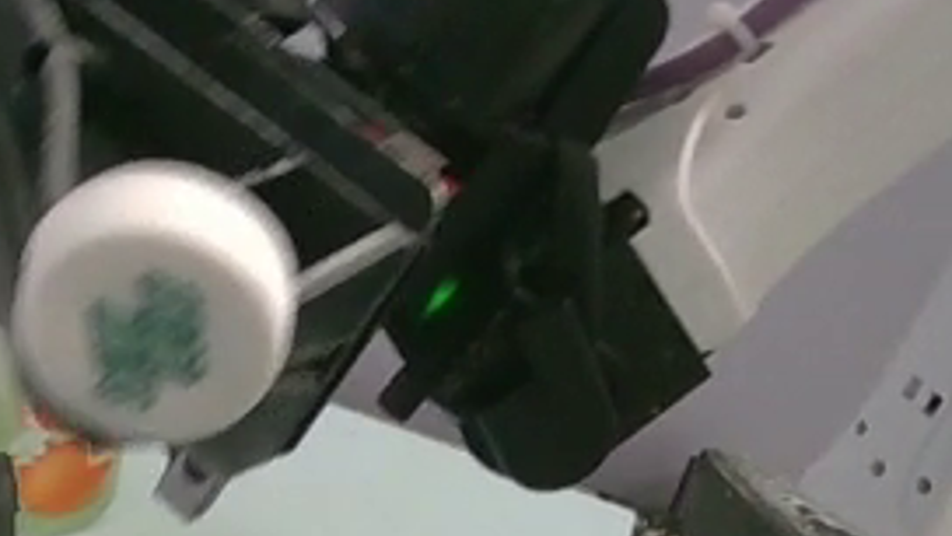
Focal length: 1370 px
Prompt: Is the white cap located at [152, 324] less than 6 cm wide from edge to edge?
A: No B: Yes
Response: B

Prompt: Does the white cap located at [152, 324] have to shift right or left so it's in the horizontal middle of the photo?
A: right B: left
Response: A

